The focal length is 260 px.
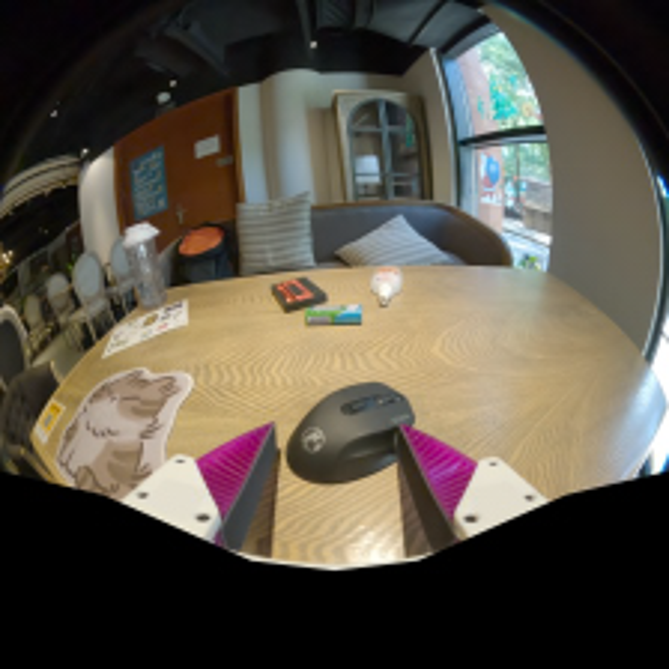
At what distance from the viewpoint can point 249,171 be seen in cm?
233.5

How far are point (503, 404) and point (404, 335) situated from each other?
170 mm

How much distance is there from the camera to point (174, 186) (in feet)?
7.690

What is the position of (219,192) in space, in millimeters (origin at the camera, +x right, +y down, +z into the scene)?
(-1343, -1639, 2502)

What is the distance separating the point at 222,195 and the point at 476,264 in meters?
2.738

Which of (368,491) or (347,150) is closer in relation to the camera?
(368,491)

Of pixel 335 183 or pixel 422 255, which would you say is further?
pixel 335 183

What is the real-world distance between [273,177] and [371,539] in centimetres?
292.7

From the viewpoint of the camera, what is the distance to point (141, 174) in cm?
212.1

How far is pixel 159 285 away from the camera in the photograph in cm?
55.3

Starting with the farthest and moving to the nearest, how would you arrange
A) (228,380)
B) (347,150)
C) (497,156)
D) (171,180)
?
(171,180), (347,150), (497,156), (228,380)

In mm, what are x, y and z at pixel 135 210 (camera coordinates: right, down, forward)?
(-2649, -1636, 2379)

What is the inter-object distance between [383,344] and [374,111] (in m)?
2.522

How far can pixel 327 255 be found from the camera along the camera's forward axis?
4.800ft

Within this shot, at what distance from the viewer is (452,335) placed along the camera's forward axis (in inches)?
13.74

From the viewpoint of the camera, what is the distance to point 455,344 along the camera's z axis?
331mm

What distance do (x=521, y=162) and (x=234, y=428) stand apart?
1.928 m

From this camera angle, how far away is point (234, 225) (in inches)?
55.71

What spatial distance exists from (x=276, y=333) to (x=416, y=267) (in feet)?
1.330

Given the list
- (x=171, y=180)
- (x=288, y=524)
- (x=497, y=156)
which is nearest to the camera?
(x=288, y=524)

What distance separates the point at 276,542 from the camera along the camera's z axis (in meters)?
0.138

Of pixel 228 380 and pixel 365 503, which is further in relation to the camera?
pixel 228 380

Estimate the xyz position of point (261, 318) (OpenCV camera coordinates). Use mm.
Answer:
(-128, -27, 444)
